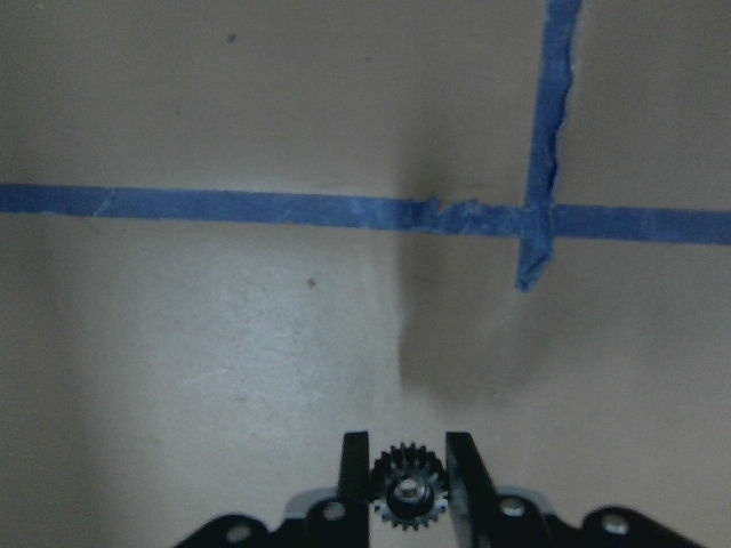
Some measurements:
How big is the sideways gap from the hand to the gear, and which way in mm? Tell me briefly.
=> Approximately 1 millimeter left.
